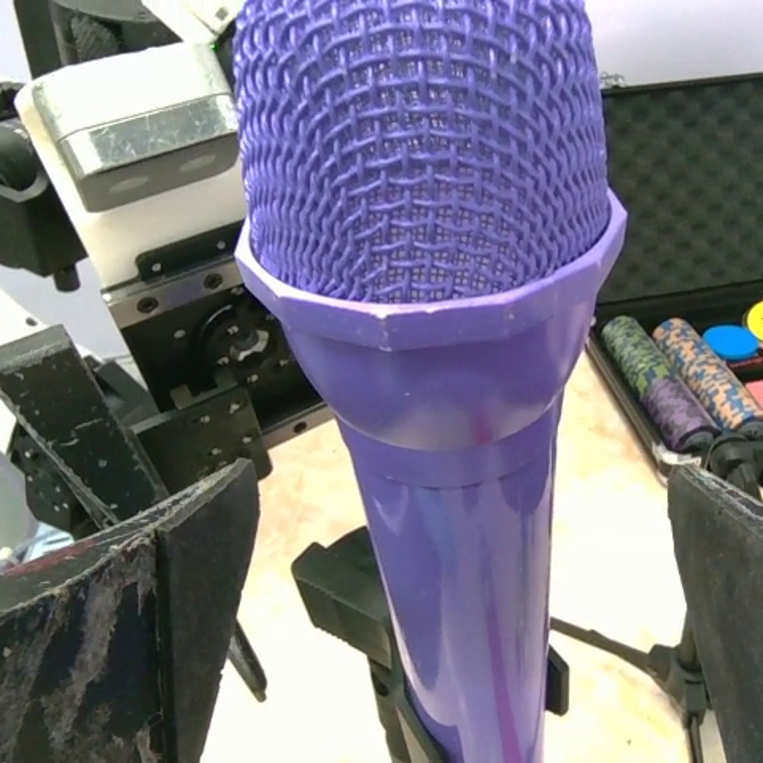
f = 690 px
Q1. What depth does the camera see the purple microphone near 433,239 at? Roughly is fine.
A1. About 8 centimeters

